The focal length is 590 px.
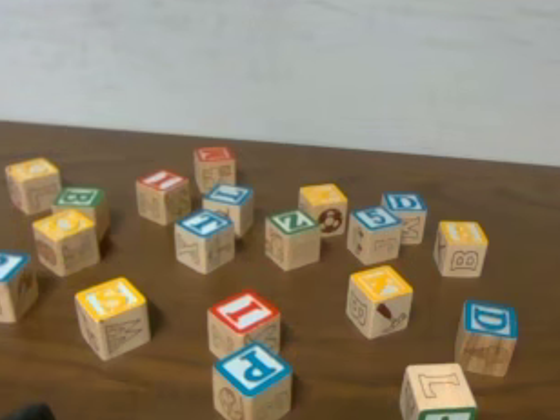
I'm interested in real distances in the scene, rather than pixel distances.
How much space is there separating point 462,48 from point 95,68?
361mm

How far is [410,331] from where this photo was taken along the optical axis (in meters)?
0.370

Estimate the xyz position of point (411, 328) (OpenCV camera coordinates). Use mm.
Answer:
(86, 77, 373)

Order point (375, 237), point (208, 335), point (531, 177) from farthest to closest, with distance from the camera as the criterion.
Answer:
point (531, 177)
point (375, 237)
point (208, 335)

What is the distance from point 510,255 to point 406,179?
0.476 ft

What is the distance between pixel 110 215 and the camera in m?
0.485

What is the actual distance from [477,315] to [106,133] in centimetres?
43.5

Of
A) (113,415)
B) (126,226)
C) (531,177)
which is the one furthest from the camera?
(531,177)

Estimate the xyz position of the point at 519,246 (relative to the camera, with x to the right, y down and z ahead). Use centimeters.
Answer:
(19.7, 3.0, 46.6)

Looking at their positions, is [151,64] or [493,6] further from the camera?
[151,64]

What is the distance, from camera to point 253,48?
588mm

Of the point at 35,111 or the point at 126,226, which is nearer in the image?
the point at 126,226

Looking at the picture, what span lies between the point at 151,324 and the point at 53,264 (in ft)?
0.287

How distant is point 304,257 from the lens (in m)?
0.427

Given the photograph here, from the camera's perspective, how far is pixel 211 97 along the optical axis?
614mm

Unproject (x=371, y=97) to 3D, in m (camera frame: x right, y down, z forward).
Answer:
(0.095, -0.114, 0.598)

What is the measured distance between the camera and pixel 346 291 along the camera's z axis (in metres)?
0.407

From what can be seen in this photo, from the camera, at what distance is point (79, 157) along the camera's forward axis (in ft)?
1.895

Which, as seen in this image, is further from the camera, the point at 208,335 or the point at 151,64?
the point at 151,64

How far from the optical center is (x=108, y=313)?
33.2 cm

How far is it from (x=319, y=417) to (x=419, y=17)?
40.2cm

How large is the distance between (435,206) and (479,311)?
0.196 meters

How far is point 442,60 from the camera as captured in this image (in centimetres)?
57.5
